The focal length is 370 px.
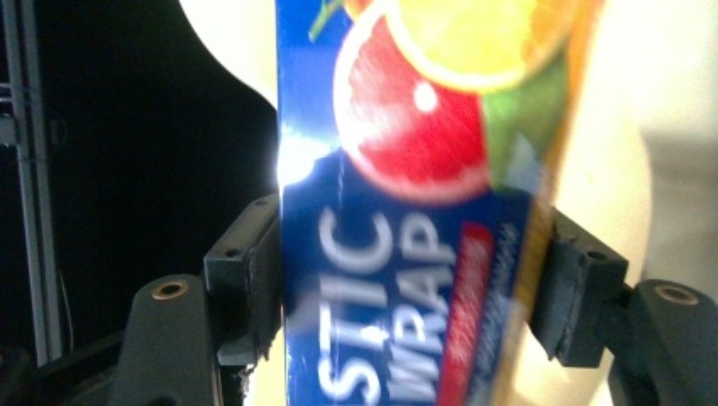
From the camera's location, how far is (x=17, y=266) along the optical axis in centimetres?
67.9

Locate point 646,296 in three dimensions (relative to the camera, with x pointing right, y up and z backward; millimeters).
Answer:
(49, -16, -63)

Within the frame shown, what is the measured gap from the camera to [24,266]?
2.248 ft

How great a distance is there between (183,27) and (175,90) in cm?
13.2

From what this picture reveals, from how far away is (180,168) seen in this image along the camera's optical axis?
846 mm

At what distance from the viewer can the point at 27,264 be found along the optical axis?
2.249ft

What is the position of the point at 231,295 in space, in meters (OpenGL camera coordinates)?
(-0.024, -0.018, -0.071)

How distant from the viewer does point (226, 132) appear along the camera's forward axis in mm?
848

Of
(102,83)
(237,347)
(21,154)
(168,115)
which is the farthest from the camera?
(168,115)

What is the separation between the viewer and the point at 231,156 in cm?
85.5

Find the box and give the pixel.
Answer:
[398, 254]

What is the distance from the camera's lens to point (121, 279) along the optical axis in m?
0.828

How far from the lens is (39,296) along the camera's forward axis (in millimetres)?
700

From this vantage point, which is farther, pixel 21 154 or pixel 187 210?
pixel 187 210

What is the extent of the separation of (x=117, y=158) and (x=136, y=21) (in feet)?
0.920

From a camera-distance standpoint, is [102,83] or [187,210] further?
[187,210]

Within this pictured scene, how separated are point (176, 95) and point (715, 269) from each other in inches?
35.18

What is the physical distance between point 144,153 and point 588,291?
901mm
